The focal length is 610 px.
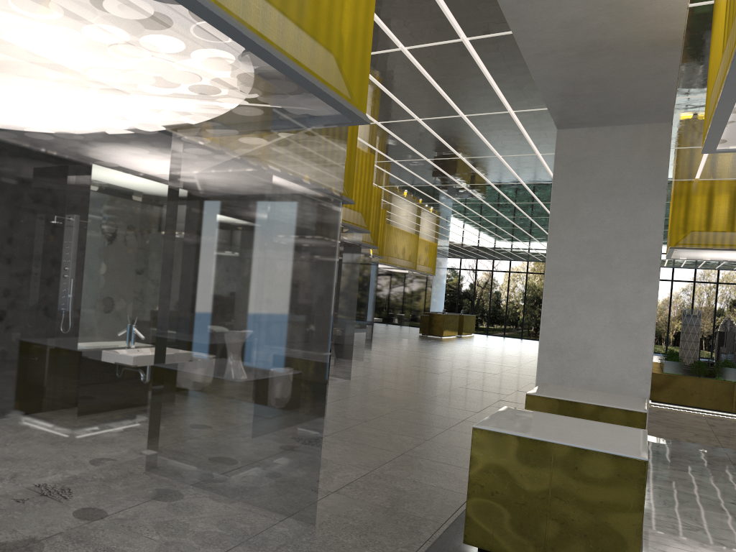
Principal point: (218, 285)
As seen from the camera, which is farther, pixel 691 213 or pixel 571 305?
pixel 691 213

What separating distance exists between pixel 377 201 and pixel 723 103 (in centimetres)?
1544

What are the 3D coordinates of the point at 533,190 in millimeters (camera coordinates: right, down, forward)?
(9711, -2913, 18906)

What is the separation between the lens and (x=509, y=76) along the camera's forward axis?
9762 mm

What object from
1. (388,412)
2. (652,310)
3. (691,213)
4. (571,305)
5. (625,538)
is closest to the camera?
(625,538)

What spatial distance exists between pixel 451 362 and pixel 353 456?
1621cm

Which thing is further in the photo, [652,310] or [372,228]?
[372,228]

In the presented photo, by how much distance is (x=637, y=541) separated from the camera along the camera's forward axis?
474 cm

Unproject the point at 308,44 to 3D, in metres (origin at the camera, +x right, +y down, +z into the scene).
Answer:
(0.71, -1.89, 4.82)

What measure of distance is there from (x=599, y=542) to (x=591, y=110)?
280 inches

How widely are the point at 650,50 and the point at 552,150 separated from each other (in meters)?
7.32

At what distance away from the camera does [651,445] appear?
35.9ft

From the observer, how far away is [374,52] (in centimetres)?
934

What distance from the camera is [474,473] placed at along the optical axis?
5.43m

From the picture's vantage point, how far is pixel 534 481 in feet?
16.9

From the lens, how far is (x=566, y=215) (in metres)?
10.4

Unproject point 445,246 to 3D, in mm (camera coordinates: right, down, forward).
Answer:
(14918, -2525, 40283)

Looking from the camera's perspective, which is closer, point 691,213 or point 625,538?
point 625,538

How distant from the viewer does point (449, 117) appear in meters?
12.2

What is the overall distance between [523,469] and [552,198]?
6938mm

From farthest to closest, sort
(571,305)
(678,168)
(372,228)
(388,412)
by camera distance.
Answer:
(372,228) > (678,168) > (388,412) > (571,305)

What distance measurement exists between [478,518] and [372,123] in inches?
375

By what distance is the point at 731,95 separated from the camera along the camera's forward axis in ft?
16.6
